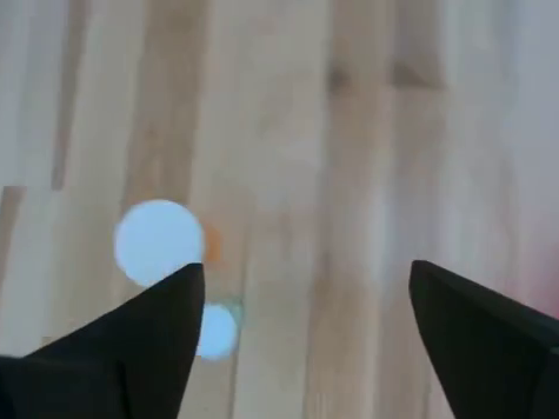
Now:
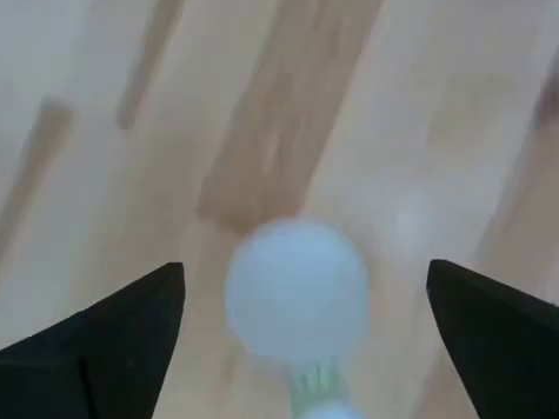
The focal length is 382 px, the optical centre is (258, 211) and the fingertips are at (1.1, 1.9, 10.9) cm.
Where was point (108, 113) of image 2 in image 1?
[45, 183]
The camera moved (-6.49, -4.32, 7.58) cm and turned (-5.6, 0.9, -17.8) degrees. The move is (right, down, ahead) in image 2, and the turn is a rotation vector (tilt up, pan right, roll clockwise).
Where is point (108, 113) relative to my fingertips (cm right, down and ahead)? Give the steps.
In image 1: (45, 183)
Lens distortion: small
Corrected for the turn = (45, 183) rotated by (5.6, -0.9, 17.8) degrees = (58, 78)
Shift in x = 58 - 108 = -50 px
Pixels from centre = 58 - 258 = -200 px
Depth = (focal length * move right - pixels from centre * move ahead) / shift = (382 * (-6.49) - (-200) * 7.58) / (-50) = (-2479.18 - (-1516)) / (-50) = -963.18 / (-50) = 19.3 cm
Right of the camera = (x - centre x) * depth / focal length = (108 - 258) * 19.3 / 382 = -7.6 cm
Down from the camera = (y - centre y) * depth / focal length = (113 - 211) * 19.3 / 382 = -5.0 cm
From the fingertips = (right, down, depth) - fingertips = (-7.6, -5.0, 19.3) - (1.1, 1.9, 10.9) = (-8.7, -6.9, 8.4) cm
Would closing now pinch that exact spot? no
